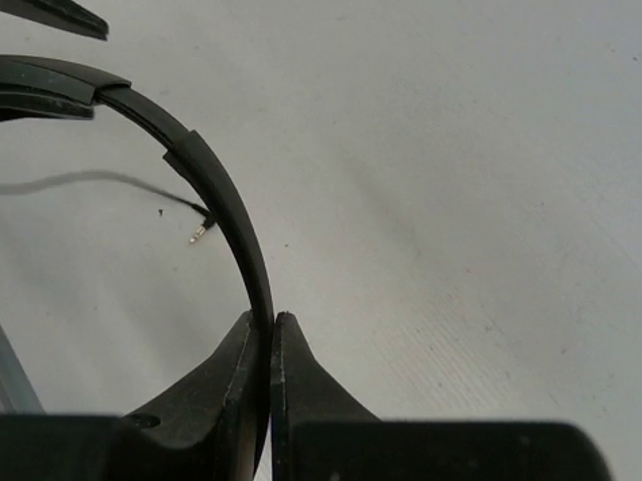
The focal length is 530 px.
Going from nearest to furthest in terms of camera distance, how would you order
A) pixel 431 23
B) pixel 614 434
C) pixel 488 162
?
pixel 614 434, pixel 488 162, pixel 431 23

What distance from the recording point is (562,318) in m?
0.344

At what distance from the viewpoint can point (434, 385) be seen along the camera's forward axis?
34.1 centimetres

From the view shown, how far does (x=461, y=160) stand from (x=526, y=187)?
47mm

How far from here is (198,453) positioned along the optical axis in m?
0.043

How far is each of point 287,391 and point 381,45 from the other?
0.368 meters

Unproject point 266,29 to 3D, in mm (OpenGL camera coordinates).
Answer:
(-43, 167, -424)

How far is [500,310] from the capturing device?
13.75 inches

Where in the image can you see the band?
[204,170]

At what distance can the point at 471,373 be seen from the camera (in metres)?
0.341

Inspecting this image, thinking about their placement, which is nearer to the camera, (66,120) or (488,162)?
(488,162)

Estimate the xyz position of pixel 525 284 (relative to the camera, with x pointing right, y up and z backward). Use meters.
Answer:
(0.133, -0.029, -0.352)

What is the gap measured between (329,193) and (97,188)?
0.590 feet

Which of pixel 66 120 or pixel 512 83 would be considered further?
pixel 66 120

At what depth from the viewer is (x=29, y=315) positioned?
0.382 metres

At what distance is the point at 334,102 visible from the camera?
0.401 metres

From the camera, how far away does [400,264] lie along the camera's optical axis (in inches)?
14.33

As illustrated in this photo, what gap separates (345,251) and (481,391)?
127 mm
